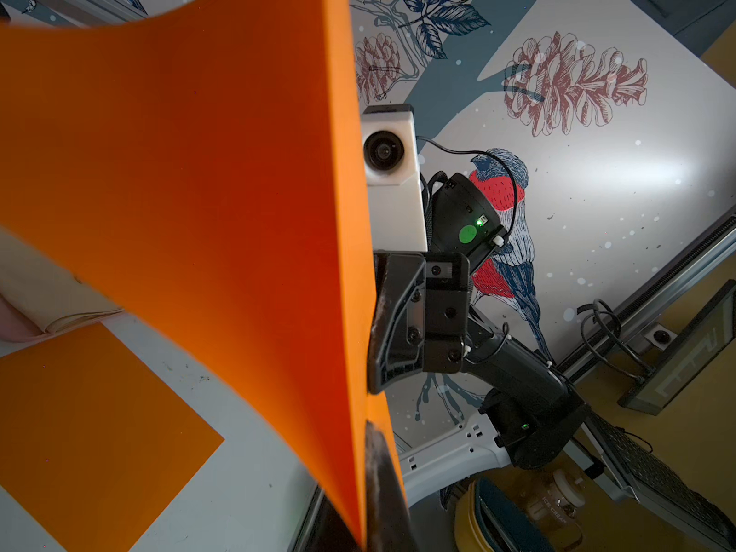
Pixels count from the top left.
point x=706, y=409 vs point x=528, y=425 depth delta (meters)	0.300
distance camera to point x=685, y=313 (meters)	0.609
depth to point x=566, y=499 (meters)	0.746
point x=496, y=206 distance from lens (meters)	0.642
